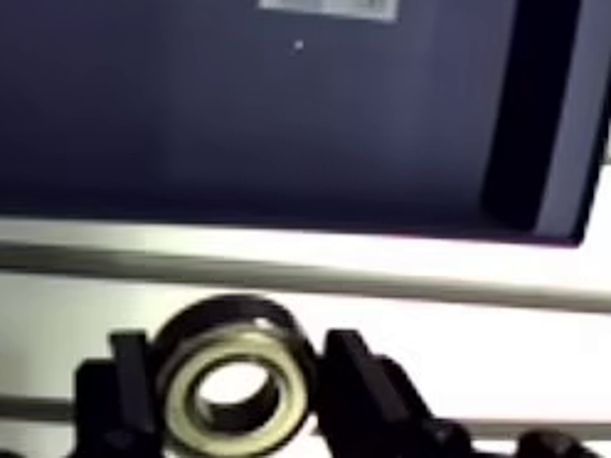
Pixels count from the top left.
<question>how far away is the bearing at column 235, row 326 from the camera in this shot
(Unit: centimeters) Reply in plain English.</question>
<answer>The range from the camera to the bearing at column 235, row 326 is 17.3 cm.</answer>
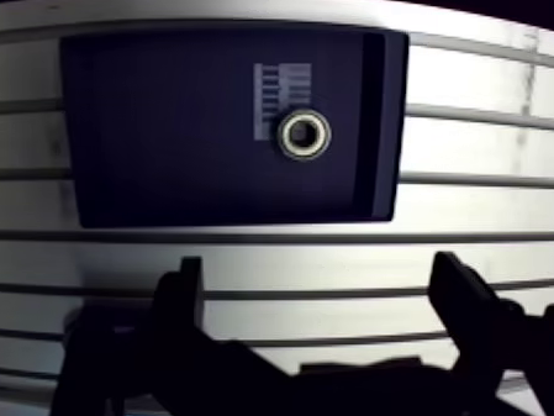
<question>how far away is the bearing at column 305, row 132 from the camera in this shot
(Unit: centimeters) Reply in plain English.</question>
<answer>The range from the camera to the bearing at column 305, row 132 is 30.8 cm.</answer>
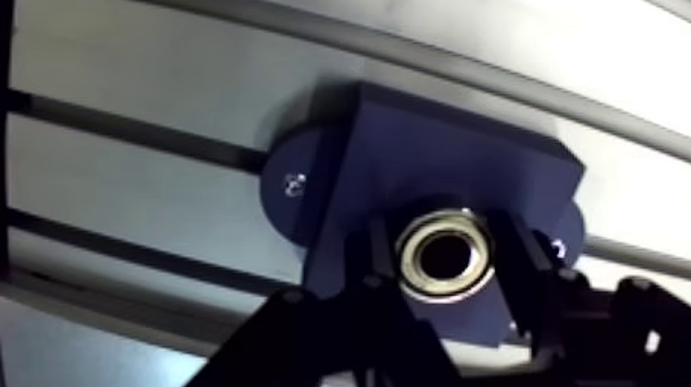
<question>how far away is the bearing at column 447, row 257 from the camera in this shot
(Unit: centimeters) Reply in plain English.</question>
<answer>The range from the camera to the bearing at column 447, row 257 is 17.8 cm.</answer>
